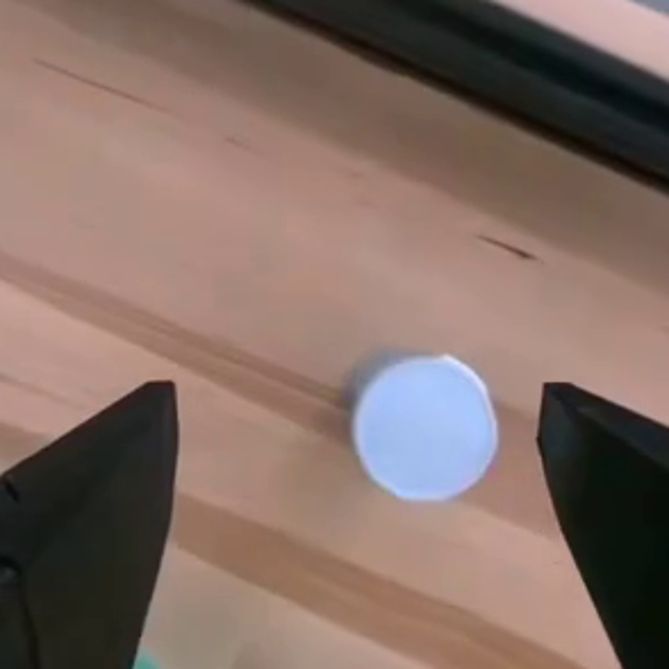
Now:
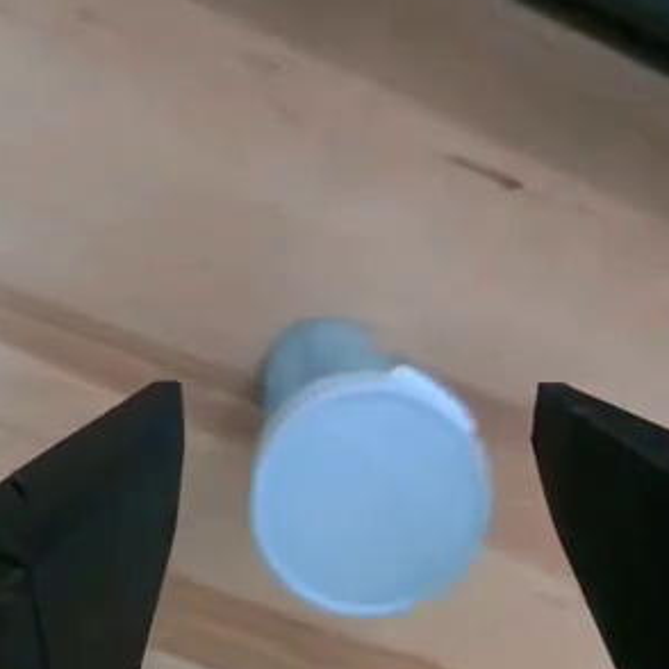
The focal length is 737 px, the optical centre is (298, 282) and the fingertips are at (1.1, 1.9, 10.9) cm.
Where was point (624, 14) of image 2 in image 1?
[585, 136]
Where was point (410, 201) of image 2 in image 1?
[454, 268]
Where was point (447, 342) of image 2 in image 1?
[487, 367]
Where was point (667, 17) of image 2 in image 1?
[623, 140]
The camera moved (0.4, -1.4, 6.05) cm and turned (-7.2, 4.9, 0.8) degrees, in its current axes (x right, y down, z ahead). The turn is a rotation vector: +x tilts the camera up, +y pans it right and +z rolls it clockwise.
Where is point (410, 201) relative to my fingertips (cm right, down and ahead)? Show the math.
Match in image 1: (454, 268)
Lens distortion: small
Corrected for the turn = (454, 268) rotated by (7.2, -4.9, -0.8) degrees = (390, 174)
Disparity in y = 174 − 201 = -27 px
Pixels from centre = 174 − 282 = -108 px
Depth = (focal length × move down − pixels from centre × move ahead) / disparity = (737 × (-1.4) − (-108) × 6.05) / (-27) = (-1031.8 − (-653.4)) / (-27) = -378.4 / (-27) = 14.0 cm
Right of the camera = (x − centre x) × depth / focal length = (410 − 298) × 14.0 / 737 = 2.1 cm
Down from the camera = (y − centre y) × depth / focal length = (201 − 282) × 14.0 / 737 = -1.5 cm
Offset = (right, down, depth) − fingertips = (2.1, -1.5, 14.0) − (1.1, 1.9, 10.9) = (1.0, -3.4, 3.1) cm
Would the fingertips close on that exact spot? no
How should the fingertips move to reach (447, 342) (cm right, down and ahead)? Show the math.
Match in image 1: (487, 367)
Lens distortion: small
Corrected for the turn = (487, 367) rotated by (7.2, -4.9, -0.8) degrees = (421, 271)
Disparity in y = 271 − 342 = -71 px
Pixels from centre = 271 − 282 = -11 px
Depth = (focal length × move down − pixels from centre × move ahead) / disparity = (737 × (-1.4) − (-11) × 6.05) / (-71) = (-1031.8 − (-66.55)) / (-71) = -965.25 / (-71) = 13.6 cm
Right of the camera = (x − centre x) × depth / focal length = (447 − 298) × 13.6 / 737 = 2.7 cm
Down from the camera = (y − centre y) × depth / focal length = (342 − 282) × 13.6 / 737 = 1.1 cm
Offset = (right, down, depth) − fingertips = (2.7, 1.1, 13.6) − (1.1, 1.9, 10.9) = (1.6, -0.8, 2.7) cm
Would the fingertips close on that exact spot? no
